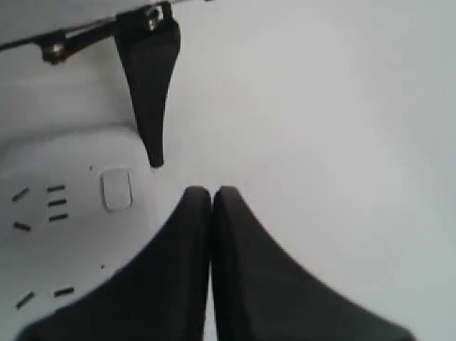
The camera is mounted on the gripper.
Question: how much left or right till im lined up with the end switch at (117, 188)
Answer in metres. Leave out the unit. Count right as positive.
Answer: -0.040

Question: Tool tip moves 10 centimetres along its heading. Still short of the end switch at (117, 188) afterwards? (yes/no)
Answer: No

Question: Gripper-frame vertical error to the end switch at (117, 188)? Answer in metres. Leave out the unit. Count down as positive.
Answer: 0.030

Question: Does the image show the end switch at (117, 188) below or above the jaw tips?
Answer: Above

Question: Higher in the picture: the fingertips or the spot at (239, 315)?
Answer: The fingertips

